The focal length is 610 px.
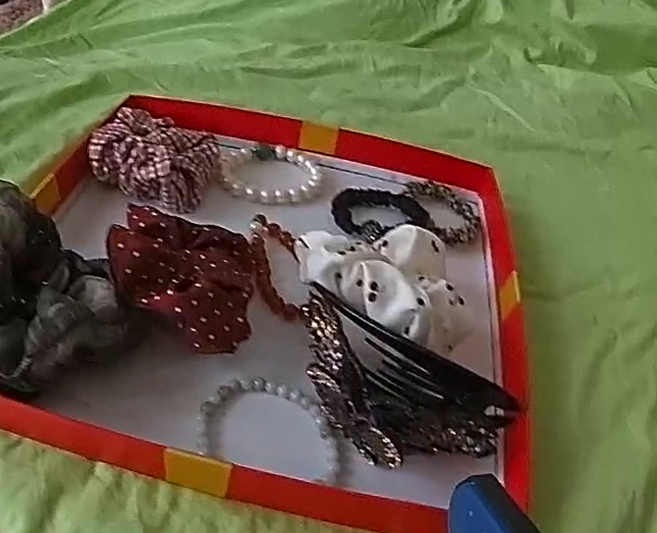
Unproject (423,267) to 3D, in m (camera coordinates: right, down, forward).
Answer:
(0.046, 0.000, 0.290)

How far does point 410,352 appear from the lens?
0.24 m

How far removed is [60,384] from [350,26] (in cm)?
49.5

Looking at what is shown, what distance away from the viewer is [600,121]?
0.55 meters

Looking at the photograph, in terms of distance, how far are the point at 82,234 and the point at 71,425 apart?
0.480 feet

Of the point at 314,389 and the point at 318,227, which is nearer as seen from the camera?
the point at 314,389

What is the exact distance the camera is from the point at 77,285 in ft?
0.81

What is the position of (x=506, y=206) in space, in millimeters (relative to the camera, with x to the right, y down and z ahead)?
(129, -43, 421)

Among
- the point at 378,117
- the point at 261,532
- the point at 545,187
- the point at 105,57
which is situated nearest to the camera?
the point at 261,532

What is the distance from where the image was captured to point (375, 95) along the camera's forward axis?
518 millimetres

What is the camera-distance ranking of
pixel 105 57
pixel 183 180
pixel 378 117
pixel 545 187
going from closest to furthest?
pixel 183 180
pixel 545 187
pixel 378 117
pixel 105 57

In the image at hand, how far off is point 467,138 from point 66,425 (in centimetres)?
38.7

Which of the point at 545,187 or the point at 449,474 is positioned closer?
the point at 449,474

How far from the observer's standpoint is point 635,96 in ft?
1.93

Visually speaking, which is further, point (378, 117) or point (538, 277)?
point (378, 117)

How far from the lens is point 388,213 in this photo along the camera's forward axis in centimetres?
38.1

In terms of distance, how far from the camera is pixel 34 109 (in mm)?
412

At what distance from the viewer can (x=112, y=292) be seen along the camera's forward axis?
246 mm

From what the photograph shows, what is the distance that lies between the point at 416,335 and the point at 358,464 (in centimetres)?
5.8

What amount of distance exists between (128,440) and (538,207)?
0.33 meters

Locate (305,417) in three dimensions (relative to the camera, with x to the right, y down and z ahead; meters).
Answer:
(-0.009, 0.065, 0.255)

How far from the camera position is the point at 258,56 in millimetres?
550

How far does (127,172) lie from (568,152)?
1.201ft
